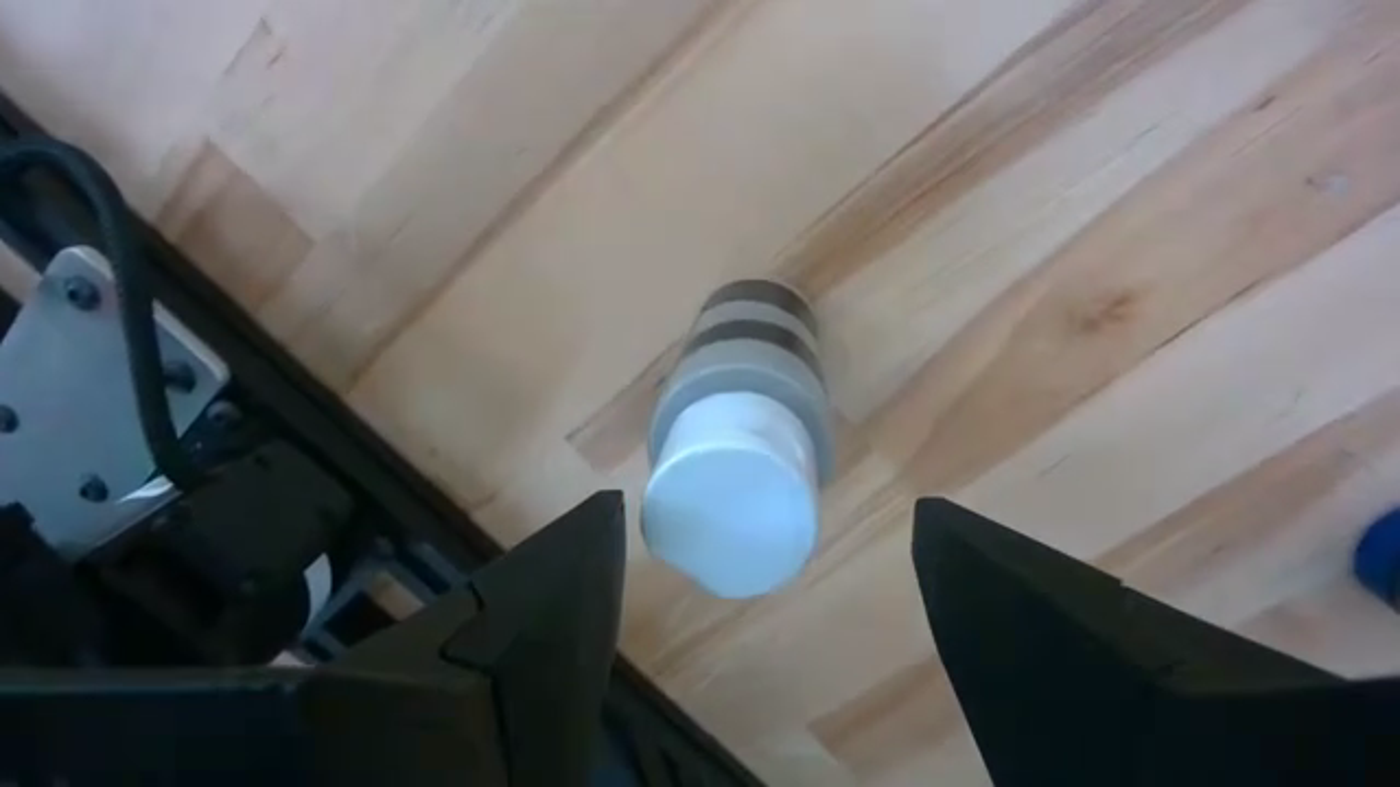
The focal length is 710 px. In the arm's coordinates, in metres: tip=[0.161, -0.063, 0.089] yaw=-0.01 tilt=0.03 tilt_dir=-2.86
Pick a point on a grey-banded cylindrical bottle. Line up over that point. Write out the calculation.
Grey-banded cylindrical bottle: at (740, 440)
Where the gripper would land: (771, 523)
Error right in the image: about -0.005 m
Error up in the image: about 0.015 m
Image right, in the arm's axes = (cos(yaw), sin(yaw)) = (cos(-0.01), sin(-0.01)) = (1.000, -0.010)
Image up, in the arm's axes = (-sin(yaw), cos(yaw)) = (0.010, 1.000)
Move = error right * image right + error up * image up = -0.005 * (1.000, -0.010) + 0.015 * (0.010, 1.000) = (-0.005, 0.015) m
Goal = tip + move = (0.161, -0.063) + (-0.005, 0.015) = (0.156, -0.048) m
Distance to move = sqrt((-0.005)^2 + 0.015^2) = 0.016 m
Already lined up (within 0.02 m)? 0.016 < 0.02, so yes
